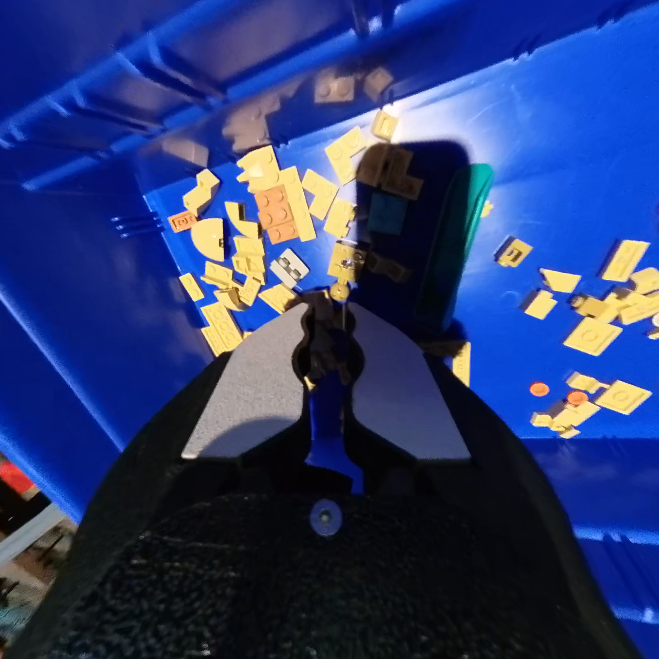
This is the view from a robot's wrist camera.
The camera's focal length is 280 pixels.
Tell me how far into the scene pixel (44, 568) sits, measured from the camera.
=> 1018 millimeters.
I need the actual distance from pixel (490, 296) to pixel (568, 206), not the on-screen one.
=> 44 millimeters.
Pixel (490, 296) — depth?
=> 134 millimeters.
